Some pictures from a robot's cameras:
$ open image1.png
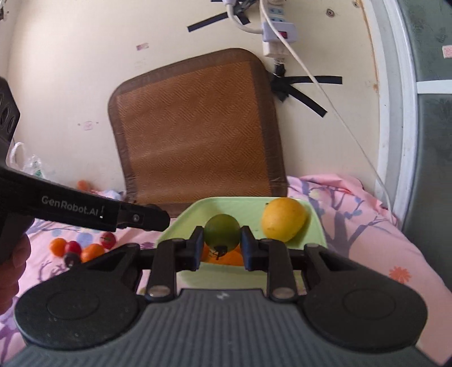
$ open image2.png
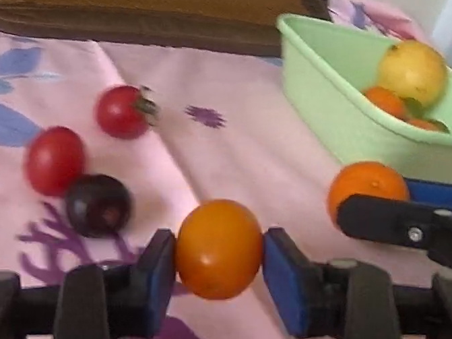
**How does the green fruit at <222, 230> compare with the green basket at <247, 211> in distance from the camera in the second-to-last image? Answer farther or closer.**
closer

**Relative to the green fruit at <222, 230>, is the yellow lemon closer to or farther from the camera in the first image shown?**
farther

